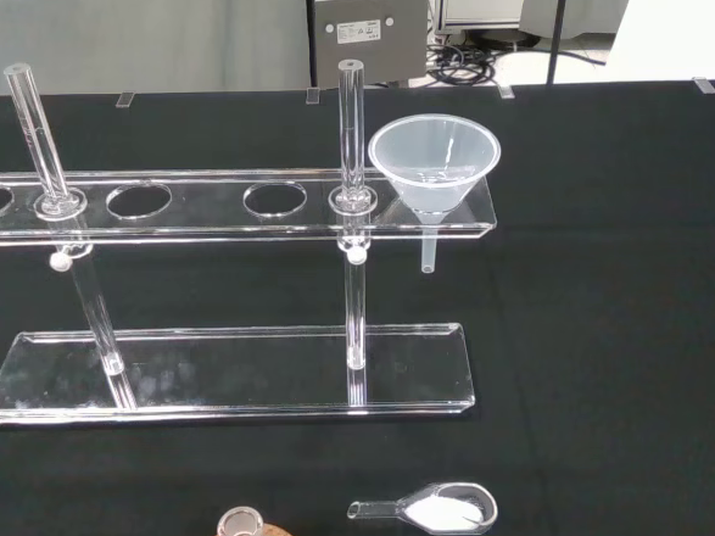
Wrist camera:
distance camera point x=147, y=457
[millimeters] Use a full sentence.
In camera coordinates, point x=147, y=457 has a depth of 589 mm.
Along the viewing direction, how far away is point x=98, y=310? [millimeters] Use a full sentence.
The range from the camera to point x=98, y=310 is 597 mm.
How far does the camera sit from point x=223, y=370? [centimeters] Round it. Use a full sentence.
Point x=223, y=370 appears at a camera distance of 65 cm.
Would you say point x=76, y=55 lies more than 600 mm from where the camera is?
yes
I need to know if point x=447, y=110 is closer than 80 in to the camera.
yes
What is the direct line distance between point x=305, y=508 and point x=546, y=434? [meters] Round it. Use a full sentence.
Point x=305, y=508 and point x=546, y=434 sit about 0.20 m from each other.
